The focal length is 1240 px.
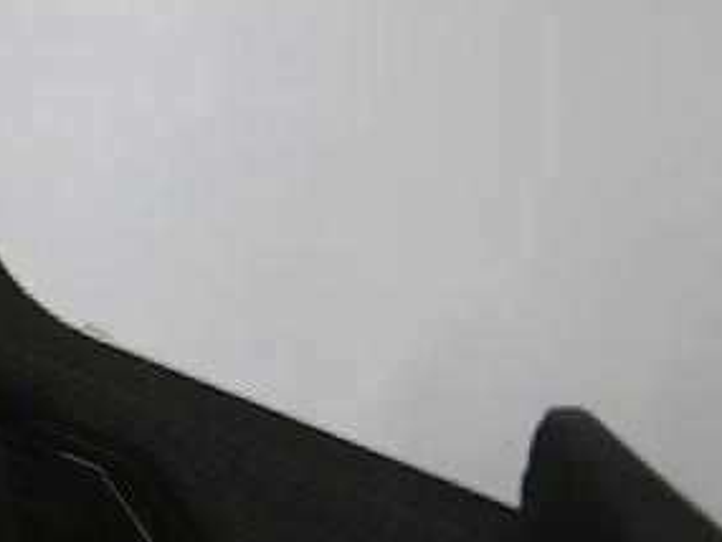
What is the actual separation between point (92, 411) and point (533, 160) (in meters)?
0.717

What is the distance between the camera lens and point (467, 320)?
28.3cm

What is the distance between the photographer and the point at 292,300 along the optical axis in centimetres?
28.2

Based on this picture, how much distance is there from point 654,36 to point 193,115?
0.108 m

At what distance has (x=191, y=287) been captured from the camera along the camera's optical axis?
281 millimetres

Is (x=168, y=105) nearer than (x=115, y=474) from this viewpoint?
Yes

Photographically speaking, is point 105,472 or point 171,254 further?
point 105,472

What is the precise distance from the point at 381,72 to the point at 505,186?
0.128ft

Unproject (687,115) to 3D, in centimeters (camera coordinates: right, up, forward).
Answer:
(7.4, 3.6, 29.0)

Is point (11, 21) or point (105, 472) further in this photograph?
point (105, 472)

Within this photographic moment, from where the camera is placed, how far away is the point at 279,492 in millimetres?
950

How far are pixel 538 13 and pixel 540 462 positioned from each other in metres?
0.196

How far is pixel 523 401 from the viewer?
28.1 centimetres

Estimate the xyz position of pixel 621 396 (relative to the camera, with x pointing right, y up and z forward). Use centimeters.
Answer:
(5.8, -2.8, 28.2)

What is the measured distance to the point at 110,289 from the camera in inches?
11.03

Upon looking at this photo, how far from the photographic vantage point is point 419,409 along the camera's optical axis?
0.280 m

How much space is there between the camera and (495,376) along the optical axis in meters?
0.282

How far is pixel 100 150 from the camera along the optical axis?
0.284m

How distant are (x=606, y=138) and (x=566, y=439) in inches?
7.32

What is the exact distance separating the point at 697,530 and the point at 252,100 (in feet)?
0.672

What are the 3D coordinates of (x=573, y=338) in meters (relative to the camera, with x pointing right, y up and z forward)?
(0.048, -0.015, 0.283)
